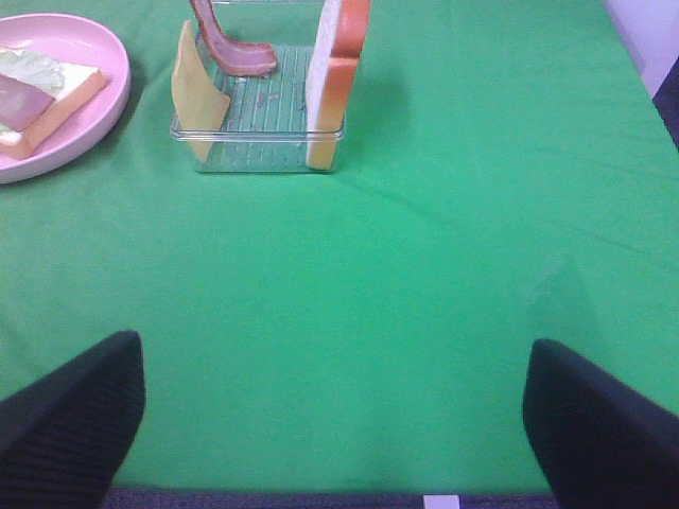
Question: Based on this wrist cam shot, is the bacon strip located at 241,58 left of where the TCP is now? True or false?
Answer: True.

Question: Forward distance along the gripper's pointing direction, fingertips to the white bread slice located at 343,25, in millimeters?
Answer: Estimated 267 mm.

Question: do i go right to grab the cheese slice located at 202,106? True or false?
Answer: False.

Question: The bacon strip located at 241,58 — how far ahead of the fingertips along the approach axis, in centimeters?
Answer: That'd be 43.6 cm.

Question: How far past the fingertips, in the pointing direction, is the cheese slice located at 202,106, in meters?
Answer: Close to 0.350 m.

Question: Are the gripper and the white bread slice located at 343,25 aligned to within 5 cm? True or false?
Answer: False.

